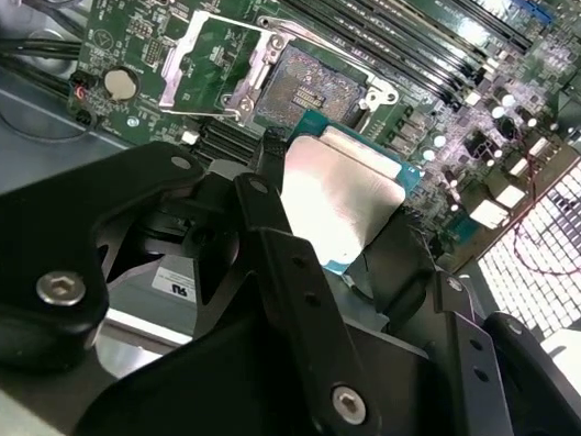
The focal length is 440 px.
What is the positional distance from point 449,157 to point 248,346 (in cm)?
27.6

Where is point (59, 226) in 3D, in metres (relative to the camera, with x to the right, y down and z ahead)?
(-0.037, 0.001, 0.071)

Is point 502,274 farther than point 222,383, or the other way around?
point 502,274

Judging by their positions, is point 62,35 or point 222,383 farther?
point 62,35

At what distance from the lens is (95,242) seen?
7.2cm

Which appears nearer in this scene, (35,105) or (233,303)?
(233,303)

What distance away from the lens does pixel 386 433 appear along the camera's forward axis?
68mm

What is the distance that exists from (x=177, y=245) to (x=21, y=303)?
48 millimetres

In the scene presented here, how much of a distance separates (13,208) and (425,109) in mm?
270

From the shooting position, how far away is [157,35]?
27.4 cm

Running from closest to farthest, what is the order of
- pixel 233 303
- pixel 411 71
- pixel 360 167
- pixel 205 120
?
pixel 233 303
pixel 360 167
pixel 411 71
pixel 205 120

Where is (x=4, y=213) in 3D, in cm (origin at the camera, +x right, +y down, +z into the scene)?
(-4.4, -0.1, 6.8)

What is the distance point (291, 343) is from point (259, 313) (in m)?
0.01

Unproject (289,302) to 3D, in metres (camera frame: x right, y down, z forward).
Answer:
(0.000, 0.014, 0.073)

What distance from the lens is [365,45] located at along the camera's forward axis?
0.27m

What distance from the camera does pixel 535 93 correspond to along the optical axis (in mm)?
283

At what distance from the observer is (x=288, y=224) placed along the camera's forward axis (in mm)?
99

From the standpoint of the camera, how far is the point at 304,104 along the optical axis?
11.46 inches

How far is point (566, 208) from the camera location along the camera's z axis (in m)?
0.26

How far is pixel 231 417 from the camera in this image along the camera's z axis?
0.06m

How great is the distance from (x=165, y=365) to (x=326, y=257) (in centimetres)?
10.4

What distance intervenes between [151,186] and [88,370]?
0.130 feet

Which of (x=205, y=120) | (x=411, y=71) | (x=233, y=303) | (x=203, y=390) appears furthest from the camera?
(x=205, y=120)
